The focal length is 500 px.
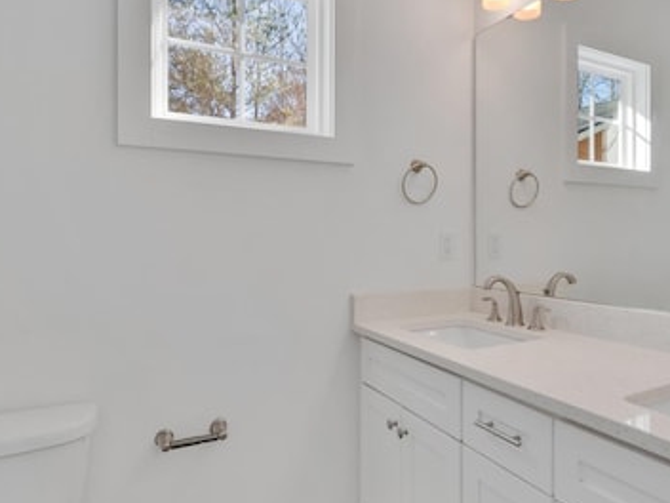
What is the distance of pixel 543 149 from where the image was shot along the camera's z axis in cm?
177

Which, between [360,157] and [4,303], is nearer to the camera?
[4,303]

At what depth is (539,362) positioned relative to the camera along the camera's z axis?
1.21 metres

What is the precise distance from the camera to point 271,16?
5.95ft

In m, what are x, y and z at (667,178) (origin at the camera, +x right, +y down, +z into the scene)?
(0.99, -0.22, 1.35)

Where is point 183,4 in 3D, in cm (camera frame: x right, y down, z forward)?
(-48, -81, 171)

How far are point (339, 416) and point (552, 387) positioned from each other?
100 centimetres

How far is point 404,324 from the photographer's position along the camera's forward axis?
5.93ft

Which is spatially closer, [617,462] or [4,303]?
[617,462]

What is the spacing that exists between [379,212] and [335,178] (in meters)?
0.21

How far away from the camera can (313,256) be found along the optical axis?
1771mm

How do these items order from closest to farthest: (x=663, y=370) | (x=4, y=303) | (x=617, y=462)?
(x=617, y=462) < (x=663, y=370) < (x=4, y=303)

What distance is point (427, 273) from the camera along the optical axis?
1.96m

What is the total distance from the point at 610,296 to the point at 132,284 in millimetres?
1480

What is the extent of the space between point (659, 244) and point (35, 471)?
5.78 feet

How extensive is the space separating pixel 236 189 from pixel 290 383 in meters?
0.68

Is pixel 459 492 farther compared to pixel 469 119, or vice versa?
pixel 469 119

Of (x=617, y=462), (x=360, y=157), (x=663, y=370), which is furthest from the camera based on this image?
(x=360, y=157)

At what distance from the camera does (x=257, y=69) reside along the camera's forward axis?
1802 millimetres

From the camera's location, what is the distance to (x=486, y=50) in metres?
1.99

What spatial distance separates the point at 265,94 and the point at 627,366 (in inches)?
56.5

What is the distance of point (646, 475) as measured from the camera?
30.2 inches

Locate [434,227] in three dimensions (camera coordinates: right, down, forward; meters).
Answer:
(0.42, -0.10, 1.97)
